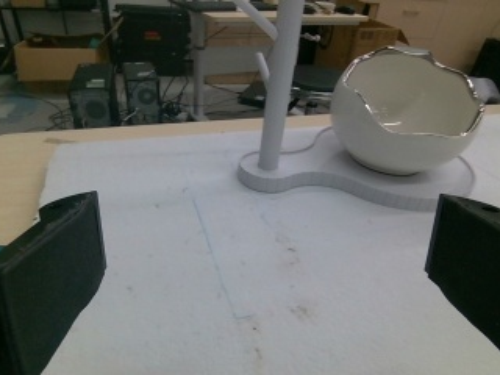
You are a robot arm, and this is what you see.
Query: I'd like to know the width of the egg-shaped white bowl @ (407, 107). Answer in a sentence.
Result: I'd say 12.6 centimeters.
